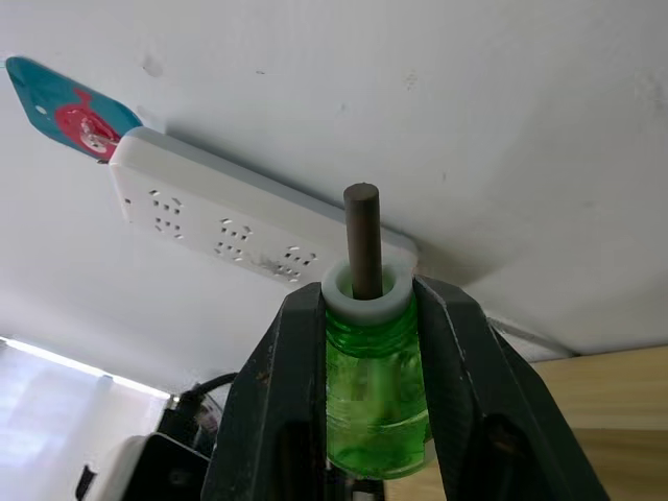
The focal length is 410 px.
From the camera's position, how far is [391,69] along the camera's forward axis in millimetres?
141

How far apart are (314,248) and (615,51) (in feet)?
0.524

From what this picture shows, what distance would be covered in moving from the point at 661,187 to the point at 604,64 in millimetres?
64

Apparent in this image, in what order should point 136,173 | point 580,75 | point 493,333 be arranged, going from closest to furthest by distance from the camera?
1. point 493,333
2. point 580,75
3. point 136,173

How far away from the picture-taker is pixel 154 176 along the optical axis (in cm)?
21.2

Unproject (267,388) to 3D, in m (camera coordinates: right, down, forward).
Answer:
(-0.011, 0.022, 0.063)

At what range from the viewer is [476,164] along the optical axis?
0.557 feet

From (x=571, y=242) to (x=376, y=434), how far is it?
156 millimetres

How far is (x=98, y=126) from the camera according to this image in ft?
0.753

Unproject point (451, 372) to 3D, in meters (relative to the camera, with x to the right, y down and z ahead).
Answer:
(0.020, 0.021, 0.069)

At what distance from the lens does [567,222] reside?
0.186 meters

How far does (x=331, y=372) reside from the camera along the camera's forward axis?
0.094 metres

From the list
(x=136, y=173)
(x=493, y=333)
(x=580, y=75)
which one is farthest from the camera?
(x=136, y=173)

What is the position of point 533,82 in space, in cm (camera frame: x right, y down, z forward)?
(6.4, -5.3, 12.9)

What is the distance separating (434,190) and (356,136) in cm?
4.7

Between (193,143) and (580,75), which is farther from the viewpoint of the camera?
(193,143)

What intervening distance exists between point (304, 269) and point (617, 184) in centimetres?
16.8

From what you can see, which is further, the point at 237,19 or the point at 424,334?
the point at 237,19

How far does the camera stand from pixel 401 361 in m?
0.092

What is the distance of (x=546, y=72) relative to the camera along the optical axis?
125 millimetres

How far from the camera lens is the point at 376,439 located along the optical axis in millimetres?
97

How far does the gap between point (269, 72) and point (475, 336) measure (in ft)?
0.441

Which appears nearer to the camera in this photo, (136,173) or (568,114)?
(568,114)
